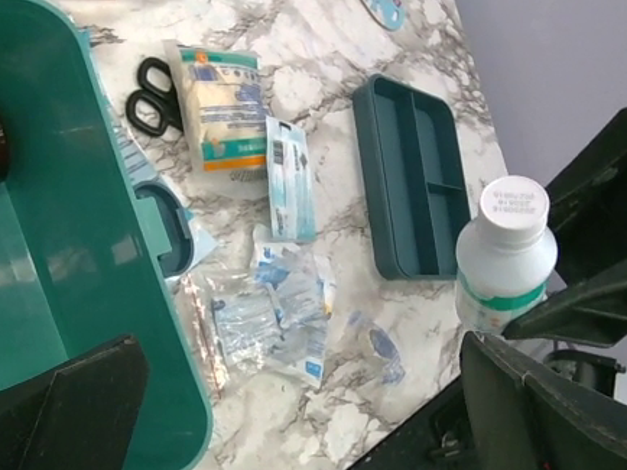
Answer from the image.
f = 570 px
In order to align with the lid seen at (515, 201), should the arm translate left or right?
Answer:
right
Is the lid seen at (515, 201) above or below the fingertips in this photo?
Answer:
above
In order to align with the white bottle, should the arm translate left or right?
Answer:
right
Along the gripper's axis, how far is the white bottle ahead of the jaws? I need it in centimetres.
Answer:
8
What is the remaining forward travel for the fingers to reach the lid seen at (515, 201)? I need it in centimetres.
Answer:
9
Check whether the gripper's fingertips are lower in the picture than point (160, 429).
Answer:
no
